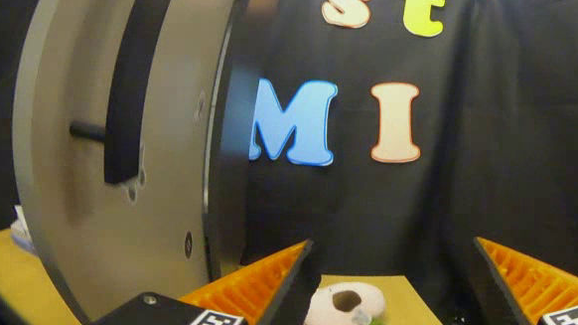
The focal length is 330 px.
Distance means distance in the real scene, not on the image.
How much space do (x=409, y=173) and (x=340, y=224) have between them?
0.912ft

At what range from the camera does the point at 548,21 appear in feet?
1.872

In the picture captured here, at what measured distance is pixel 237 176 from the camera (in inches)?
23.99

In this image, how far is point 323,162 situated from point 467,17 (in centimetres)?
78.9

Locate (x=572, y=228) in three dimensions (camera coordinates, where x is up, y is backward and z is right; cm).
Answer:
(-22.0, -50.4, 61.7)

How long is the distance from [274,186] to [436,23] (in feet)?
2.735

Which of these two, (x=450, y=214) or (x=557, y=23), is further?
(x=450, y=214)

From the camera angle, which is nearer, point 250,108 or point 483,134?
point 250,108

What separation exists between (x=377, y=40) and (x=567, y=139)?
69.1cm

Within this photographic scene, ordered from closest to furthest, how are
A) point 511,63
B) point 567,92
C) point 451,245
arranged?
point 567,92
point 511,63
point 451,245

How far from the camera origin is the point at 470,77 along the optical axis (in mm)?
861

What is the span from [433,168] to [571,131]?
0.445 m

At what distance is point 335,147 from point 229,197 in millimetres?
489

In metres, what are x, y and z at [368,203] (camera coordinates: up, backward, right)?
(-0.144, -0.936, 0.235)

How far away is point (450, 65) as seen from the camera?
90.0cm

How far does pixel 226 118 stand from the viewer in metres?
0.443

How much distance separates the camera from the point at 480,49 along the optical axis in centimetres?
84.0

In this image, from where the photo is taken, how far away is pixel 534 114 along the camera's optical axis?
63.7cm

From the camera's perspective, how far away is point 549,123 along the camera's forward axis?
1.935ft

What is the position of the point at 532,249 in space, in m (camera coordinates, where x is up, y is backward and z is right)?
(-0.294, -0.607, 0.578)

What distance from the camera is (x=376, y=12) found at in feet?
3.089

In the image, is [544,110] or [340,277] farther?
[340,277]

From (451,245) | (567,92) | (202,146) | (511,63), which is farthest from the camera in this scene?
(451,245)
